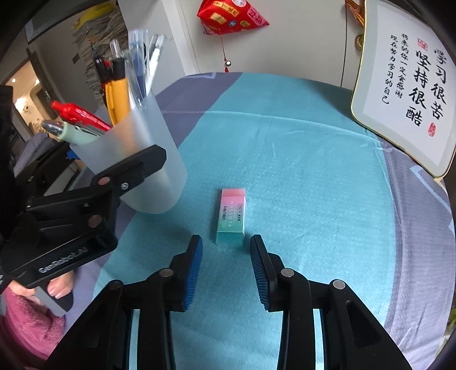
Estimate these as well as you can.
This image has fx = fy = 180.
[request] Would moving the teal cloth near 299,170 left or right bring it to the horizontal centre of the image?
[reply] Left
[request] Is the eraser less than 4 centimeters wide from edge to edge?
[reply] Yes
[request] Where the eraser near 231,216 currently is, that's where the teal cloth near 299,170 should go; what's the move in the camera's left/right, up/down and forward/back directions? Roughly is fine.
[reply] Left by 7 centimeters; down by 4 centimeters; back by 2 centimeters
